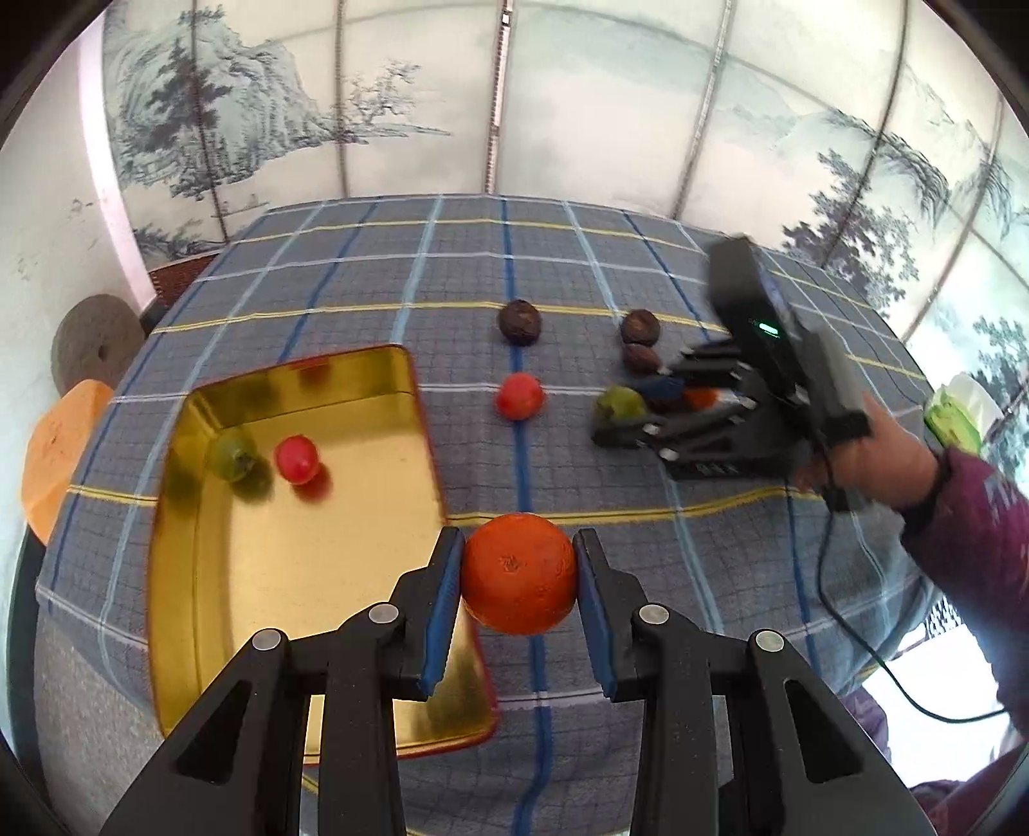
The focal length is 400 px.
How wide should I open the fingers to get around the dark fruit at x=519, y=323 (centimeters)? About 3.9 cm, judging by the image.
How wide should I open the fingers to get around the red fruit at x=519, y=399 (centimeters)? About 3.1 cm, judging by the image.
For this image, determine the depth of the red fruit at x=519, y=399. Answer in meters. Maybe 0.266 m.
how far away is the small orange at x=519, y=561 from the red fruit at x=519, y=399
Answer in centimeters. That's roughly 17.2 cm.
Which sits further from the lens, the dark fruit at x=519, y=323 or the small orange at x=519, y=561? Looks like the dark fruit.
